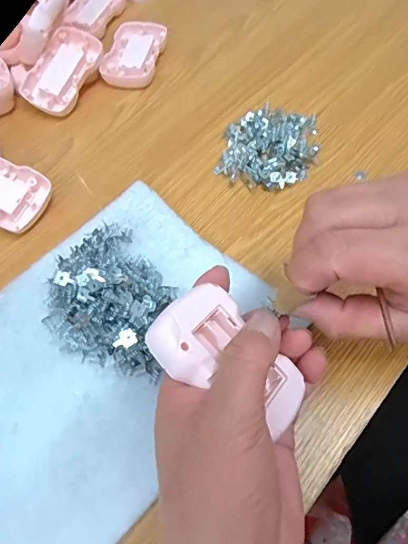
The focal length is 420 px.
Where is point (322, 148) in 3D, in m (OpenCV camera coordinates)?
(0.109, -0.113, 0.389)

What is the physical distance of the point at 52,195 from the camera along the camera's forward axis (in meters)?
0.378

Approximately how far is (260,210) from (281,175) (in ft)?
0.117

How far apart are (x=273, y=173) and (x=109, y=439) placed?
24.7 cm

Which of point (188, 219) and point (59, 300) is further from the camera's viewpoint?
point (188, 219)

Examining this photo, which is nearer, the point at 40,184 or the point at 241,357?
the point at 241,357

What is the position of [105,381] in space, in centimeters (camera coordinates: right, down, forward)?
(-6.7, 7.4, 28.7)

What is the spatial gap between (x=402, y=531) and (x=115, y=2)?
0.609m

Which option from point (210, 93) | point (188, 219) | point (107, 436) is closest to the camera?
point (107, 436)

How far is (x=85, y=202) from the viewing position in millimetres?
371

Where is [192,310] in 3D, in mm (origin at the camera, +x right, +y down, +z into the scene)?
(-6, 20, 220)

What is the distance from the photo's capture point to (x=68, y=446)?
0.887 ft

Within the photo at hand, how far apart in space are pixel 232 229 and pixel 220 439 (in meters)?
0.203

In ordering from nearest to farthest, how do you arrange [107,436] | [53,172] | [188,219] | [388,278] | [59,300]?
[388,278], [107,436], [59,300], [188,219], [53,172]

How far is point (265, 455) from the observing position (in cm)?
18.1

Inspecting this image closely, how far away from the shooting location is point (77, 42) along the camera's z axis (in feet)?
1.427

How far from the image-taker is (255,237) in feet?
1.142

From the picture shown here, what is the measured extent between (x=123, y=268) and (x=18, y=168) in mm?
140

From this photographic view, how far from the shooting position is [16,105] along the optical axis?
43.7 centimetres

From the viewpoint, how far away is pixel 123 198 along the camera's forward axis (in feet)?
1.185

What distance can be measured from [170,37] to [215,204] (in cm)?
23.5

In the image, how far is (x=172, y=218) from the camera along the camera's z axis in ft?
1.138

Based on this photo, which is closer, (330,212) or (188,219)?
(330,212)
